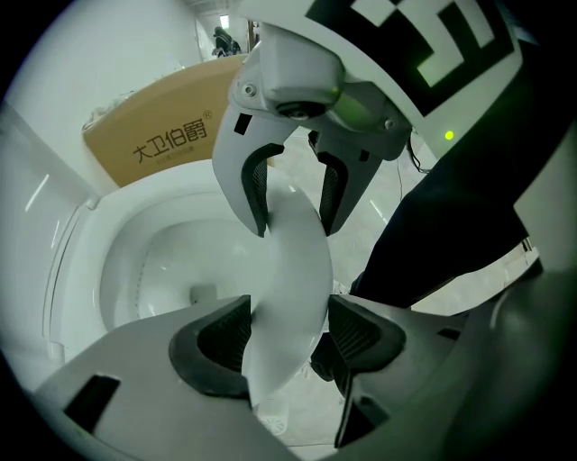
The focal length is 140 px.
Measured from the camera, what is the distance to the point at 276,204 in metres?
0.120

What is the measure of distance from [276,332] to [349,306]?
0.053 m

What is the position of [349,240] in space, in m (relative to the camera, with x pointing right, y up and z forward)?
(0.282, -0.055, 0.613)

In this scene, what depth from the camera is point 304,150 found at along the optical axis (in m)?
1.036

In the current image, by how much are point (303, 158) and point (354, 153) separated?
1033 mm

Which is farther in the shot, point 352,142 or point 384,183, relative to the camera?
point 384,183

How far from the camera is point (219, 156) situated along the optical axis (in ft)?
0.218

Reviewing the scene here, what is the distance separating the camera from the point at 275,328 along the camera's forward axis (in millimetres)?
83

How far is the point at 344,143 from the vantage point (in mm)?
64

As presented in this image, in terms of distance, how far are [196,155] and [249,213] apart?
22.85 inches

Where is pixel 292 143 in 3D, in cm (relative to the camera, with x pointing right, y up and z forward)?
(2.6, 78.2, 111.9)

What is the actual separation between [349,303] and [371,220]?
76.4 centimetres

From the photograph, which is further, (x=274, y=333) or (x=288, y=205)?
(x=288, y=205)

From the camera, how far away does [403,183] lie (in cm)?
95.1

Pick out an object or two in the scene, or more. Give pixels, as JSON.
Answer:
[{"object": "toilet bowl", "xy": [154, 262]}]

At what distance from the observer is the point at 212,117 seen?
36.8 centimetres

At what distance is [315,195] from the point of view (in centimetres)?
73.8

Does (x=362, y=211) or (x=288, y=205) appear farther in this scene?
(x=362, y=211)
